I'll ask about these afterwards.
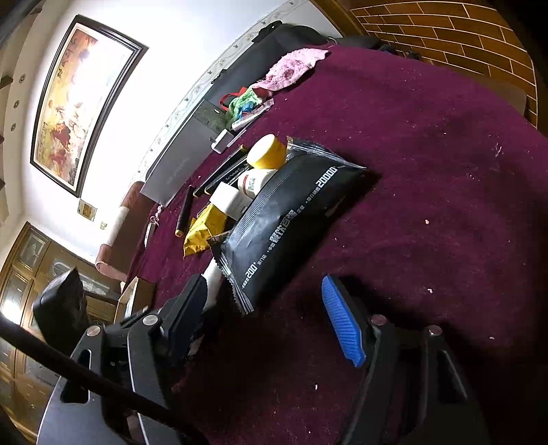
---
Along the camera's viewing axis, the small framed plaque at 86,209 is 1974mm out.
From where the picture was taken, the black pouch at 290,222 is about 136mm away.
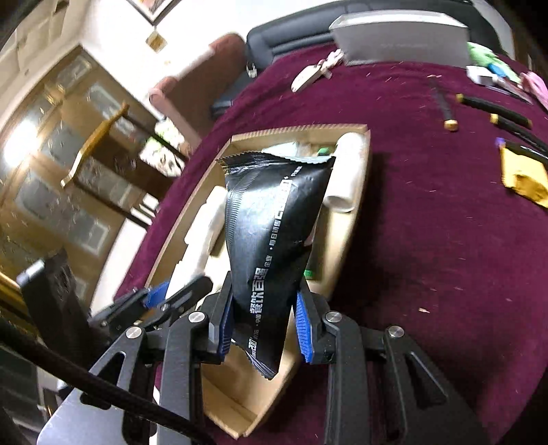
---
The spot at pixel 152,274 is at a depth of 237mm.
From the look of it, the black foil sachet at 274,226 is 90mm from the camera.
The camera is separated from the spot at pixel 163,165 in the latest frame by 1849mm.
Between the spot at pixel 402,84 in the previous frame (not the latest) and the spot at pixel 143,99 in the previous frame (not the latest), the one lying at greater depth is the spot at pixel 143,99 in the previous frame (not the latest).
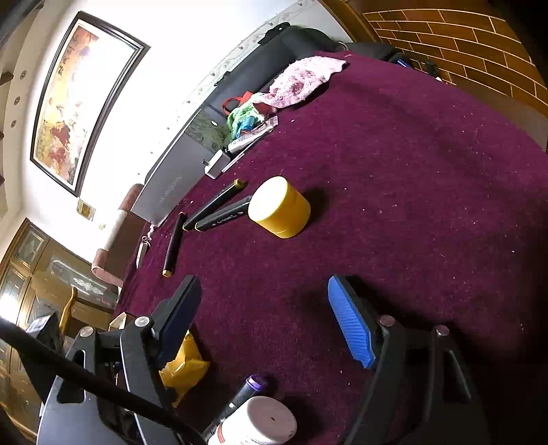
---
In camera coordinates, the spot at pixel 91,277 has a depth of 2467mm.
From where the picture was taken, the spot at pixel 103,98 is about 1153mm away.
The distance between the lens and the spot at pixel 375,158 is 139mm.
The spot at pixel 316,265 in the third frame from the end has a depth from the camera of 136mm.
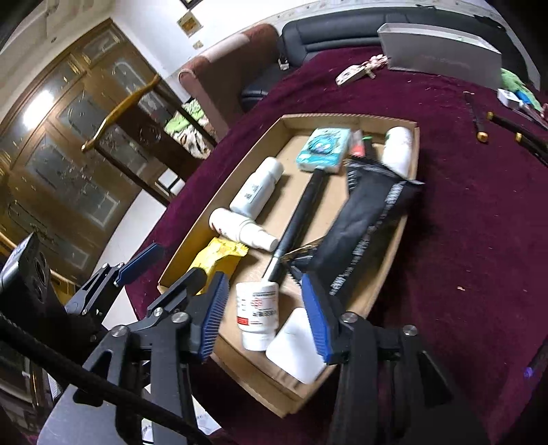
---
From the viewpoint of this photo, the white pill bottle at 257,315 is 147mm away.
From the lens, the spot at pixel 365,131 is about 223mm away.
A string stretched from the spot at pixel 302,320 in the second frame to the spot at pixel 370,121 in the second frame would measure 258mm.
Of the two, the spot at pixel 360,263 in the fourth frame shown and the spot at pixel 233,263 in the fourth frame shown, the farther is the spot at pixel 233,263 in the fourth frame shown.
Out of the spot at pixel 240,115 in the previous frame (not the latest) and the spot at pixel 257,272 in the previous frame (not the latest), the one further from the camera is the spot at pixel 240,115 in the previous frame (not the latest).
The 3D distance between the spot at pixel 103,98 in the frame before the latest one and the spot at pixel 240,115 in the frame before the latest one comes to 1707mm.
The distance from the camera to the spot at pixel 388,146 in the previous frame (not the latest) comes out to 134mm.
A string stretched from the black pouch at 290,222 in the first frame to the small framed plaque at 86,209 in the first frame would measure 2917mm.
